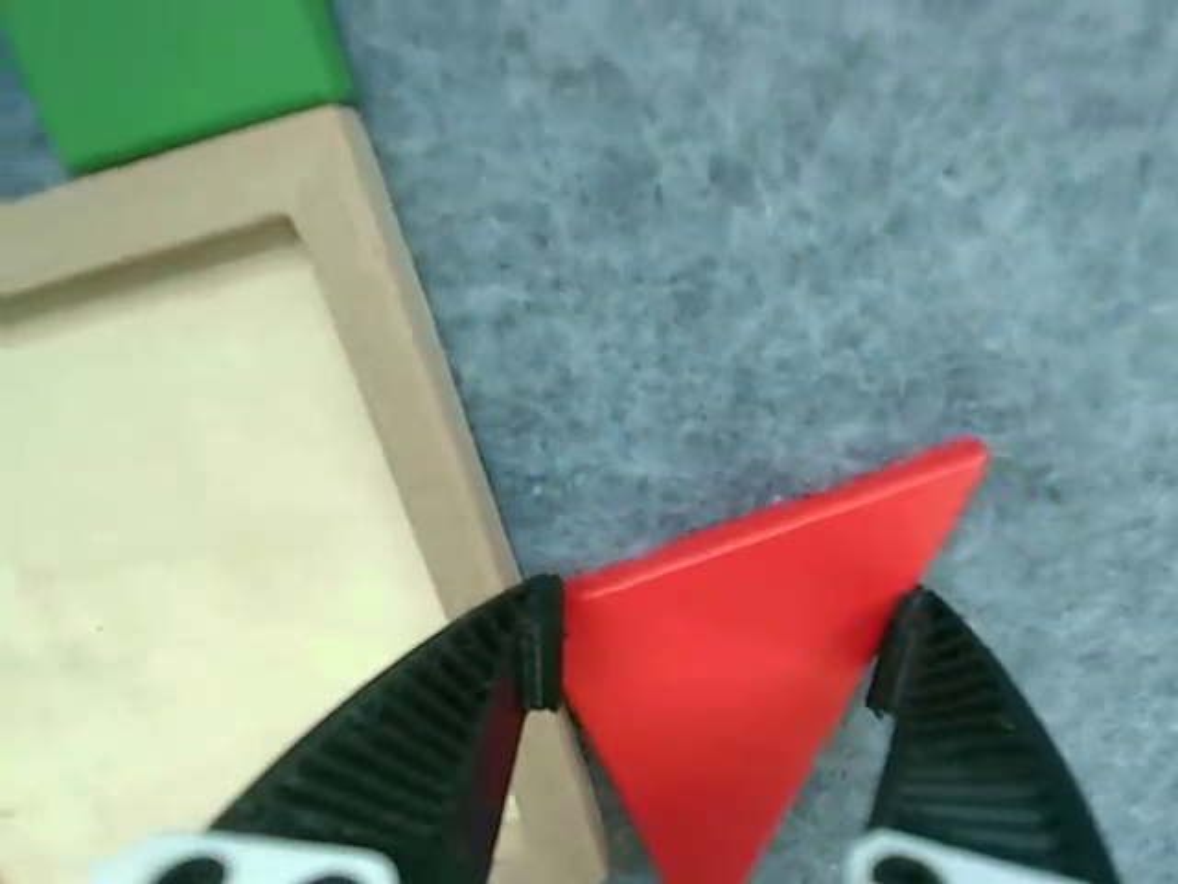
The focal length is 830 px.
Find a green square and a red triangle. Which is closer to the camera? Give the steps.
Green square: pixel (133, 78), depth ≈ 9.3 cm
Red triangle: pixel (722, 649), depth ≈ 12.1 cm
Comparison: 9.3 < 12.1
Answer: green square
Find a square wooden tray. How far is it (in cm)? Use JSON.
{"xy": [247, 507], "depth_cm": 12.1}
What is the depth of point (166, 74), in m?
0.093
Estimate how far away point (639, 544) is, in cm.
12.3
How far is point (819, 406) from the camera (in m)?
0.114
